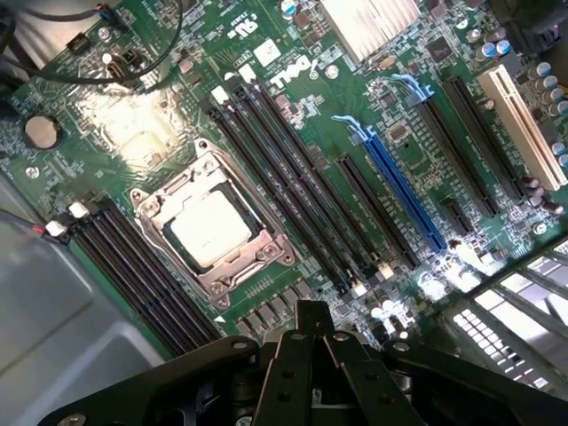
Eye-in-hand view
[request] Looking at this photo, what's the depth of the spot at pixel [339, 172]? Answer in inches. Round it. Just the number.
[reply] 9
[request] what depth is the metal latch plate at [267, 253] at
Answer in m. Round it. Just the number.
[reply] 0.23
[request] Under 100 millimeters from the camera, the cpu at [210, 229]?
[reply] No.
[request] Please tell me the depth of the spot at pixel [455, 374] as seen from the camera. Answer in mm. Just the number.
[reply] 90
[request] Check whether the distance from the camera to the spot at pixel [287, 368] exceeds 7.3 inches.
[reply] No.
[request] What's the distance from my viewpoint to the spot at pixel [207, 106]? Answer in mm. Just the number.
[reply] 201
